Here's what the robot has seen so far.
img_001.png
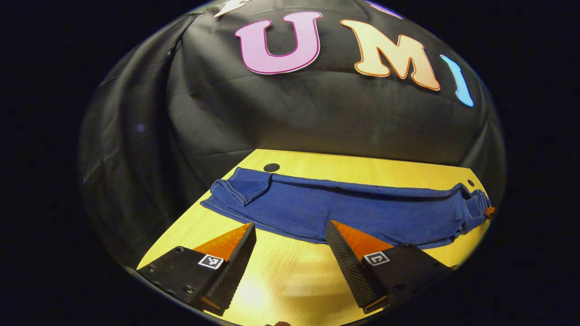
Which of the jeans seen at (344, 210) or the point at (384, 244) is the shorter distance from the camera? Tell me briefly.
the point at (384, 244)

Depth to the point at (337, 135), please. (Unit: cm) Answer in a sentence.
Its depth is about 47.6 cm.

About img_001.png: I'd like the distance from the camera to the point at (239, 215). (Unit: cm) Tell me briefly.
Somewhere near 28.5 cm.

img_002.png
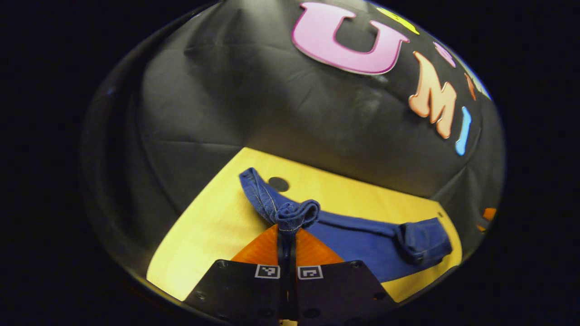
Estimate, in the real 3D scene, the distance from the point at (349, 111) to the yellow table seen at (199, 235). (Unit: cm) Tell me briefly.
approx 44.3 cm

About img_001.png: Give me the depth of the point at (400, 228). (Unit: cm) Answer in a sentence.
I'd estimate 20.1 cm.

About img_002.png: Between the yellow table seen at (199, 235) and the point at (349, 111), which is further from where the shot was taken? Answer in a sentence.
The point at (349, 111) is the farther one.

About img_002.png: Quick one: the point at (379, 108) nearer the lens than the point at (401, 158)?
Yes.

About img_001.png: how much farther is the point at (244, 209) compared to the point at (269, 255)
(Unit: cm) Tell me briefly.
About 9.9 cm.

